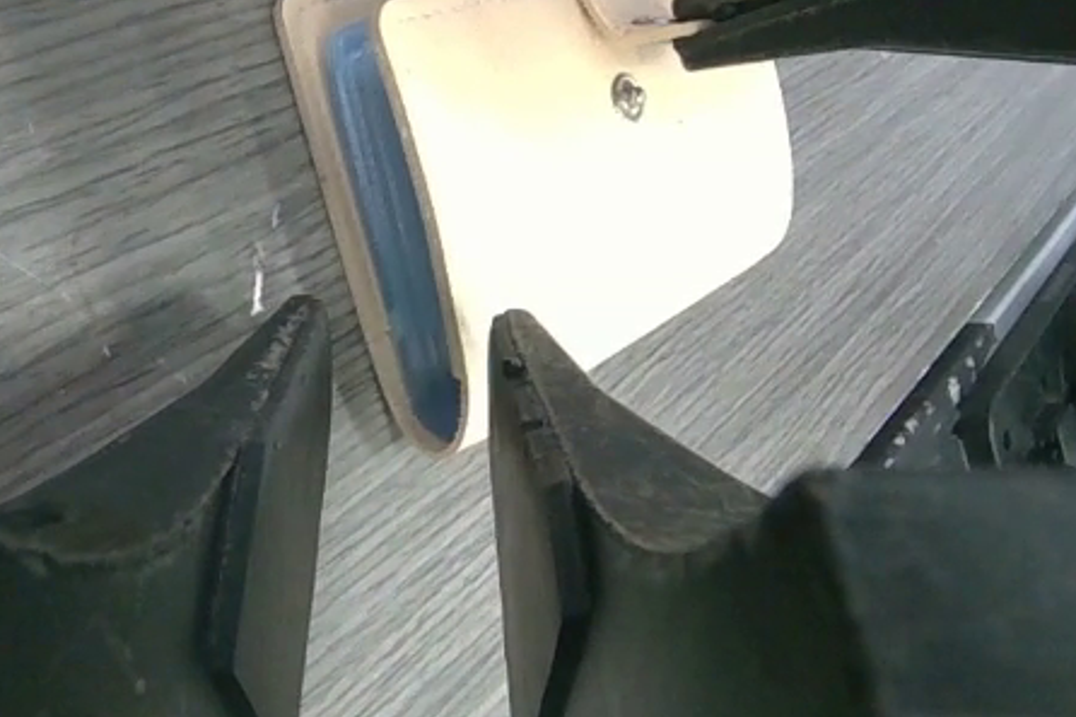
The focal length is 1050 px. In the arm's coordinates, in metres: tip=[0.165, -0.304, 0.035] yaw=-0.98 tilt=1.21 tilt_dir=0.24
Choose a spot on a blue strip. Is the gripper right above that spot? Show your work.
Blue strip: at (367, 133)
Going straight down, the gripper lands at: (312, 340)
Gap right in the image ≈ 0.004 m
Gap up in the image ≈ 0.032 m
Image right, in the arm's axes = (cos(yaw), sin(yaw)) = (cos(-0.98), sin(-0.98)) = (0.557, -0.830)
Image up, in the arm's axes = (-sin(yaw), cos(yaw)) = (0.830, 0.557)
Move = gap right * image right + gap up * image up = 0.004 * (0.557, -0.830) + 0.032 * (0.830, 0.557) = (0.029, 0.015) m
New position = tip + move = (0.165, -0.304) + (0.029, 0.015) = (0.194, -0.289) m
Distance to move = sqrt(0.029^2 + 0.015^2) = 0.033 m
Lined up (within 0.02 m)? 0.033 >= 0.02, so no
